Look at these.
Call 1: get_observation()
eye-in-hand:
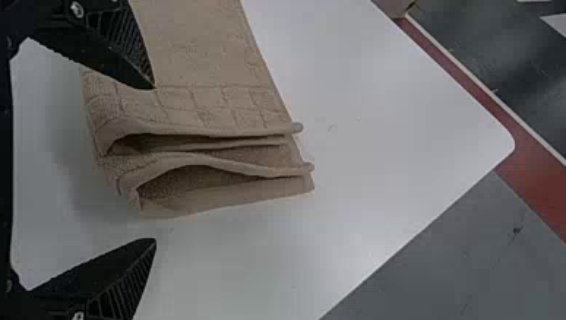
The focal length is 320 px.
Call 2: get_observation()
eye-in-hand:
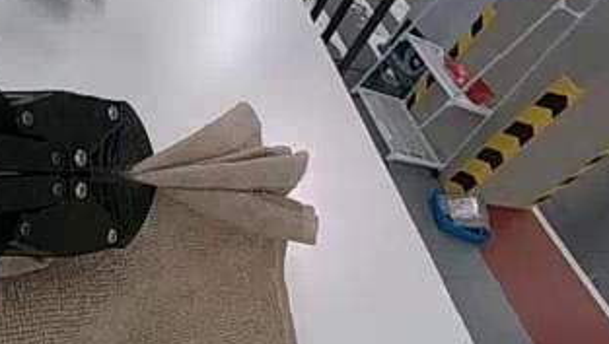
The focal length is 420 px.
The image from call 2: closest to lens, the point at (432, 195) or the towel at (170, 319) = the towel at (170, 319)
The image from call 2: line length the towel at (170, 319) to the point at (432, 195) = 6.8 feet
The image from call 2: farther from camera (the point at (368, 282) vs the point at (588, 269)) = the point at (588, 269)
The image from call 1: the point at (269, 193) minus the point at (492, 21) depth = -12.1 feet
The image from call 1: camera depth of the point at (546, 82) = 10.9 feet
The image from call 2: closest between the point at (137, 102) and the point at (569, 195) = the point at (137, 102)
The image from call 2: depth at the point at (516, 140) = 6.9 feet
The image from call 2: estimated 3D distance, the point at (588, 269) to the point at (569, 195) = 3.0 feet
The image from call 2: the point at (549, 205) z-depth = 10.1 feet
